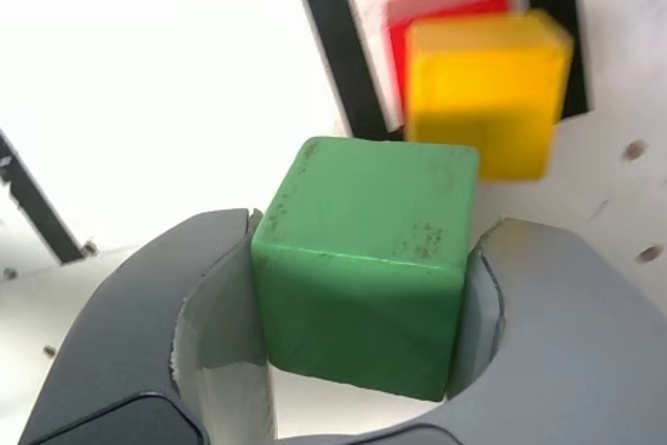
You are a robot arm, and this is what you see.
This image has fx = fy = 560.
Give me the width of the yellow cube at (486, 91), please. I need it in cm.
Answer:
4.2 centimeters
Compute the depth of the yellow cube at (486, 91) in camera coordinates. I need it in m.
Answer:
0.153 meters
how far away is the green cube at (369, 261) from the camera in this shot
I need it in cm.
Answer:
9.8 centimeters
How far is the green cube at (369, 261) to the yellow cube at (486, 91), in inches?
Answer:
3.3 inches
